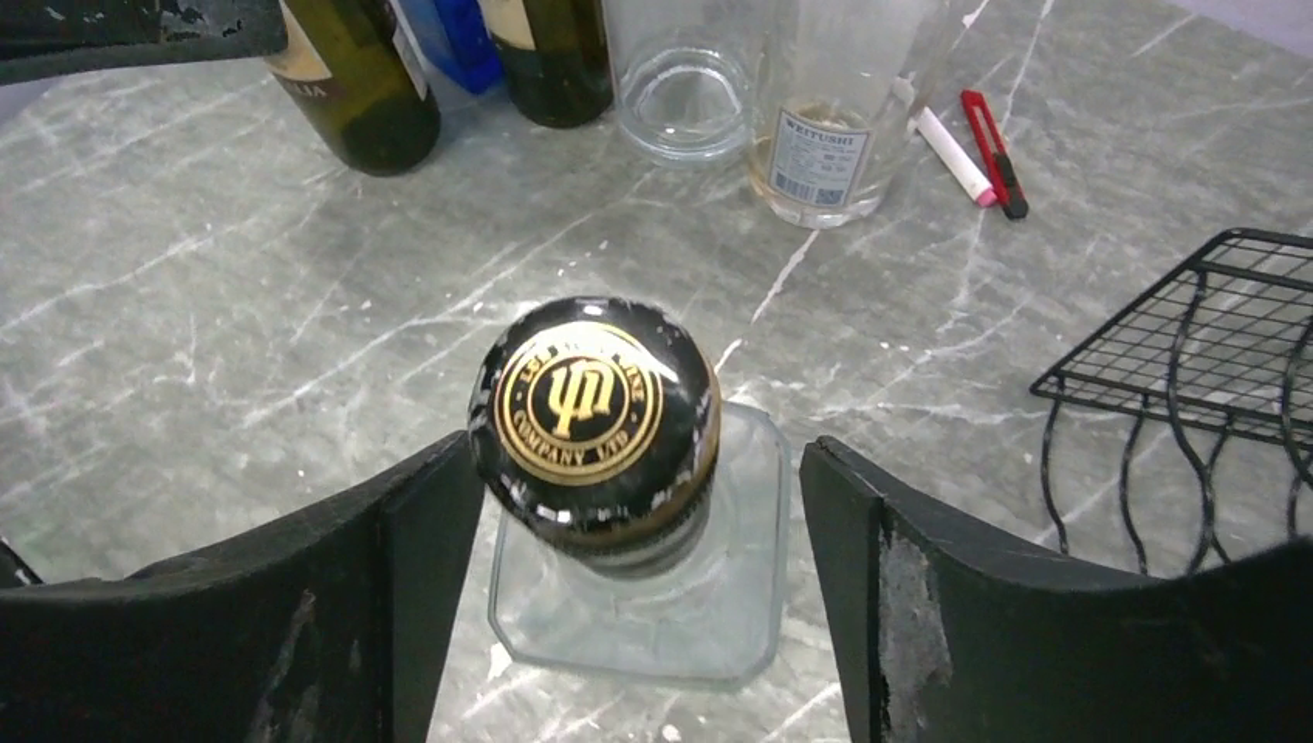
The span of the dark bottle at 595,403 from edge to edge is 2.8 cm.
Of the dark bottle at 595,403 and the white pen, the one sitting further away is the white pen.
